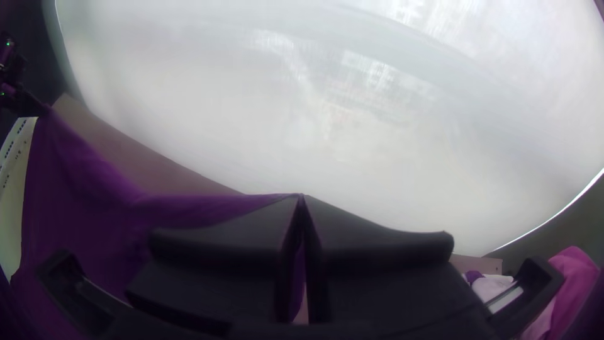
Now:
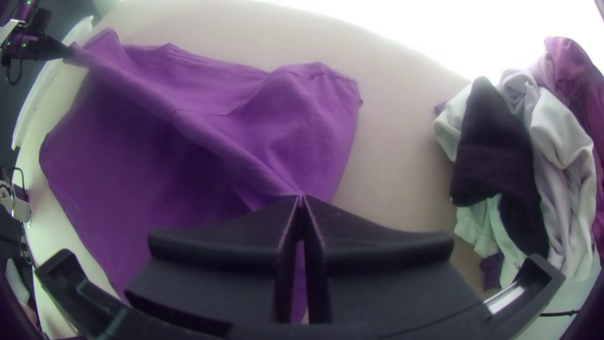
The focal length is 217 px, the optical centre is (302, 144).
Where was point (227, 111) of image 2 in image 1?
out of view
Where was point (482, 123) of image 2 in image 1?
out of view
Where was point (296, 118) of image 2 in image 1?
out of view
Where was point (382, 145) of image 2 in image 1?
out of view
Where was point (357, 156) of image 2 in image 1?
out of view
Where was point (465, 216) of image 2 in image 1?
out of view
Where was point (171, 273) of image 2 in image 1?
on the gripper
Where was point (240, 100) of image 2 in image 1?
out of view
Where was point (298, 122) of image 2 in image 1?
out of view
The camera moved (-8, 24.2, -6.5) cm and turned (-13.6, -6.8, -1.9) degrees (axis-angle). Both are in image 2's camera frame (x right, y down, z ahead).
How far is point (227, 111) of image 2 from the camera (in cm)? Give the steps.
Same point in image 1: out of view, so can't triangulate
Estimated depth ≈ 21.5 cm
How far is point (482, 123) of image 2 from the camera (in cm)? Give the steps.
Same point in image 1: out of view, so can't triangulate
Estimated depth ≈ 17.4 cm
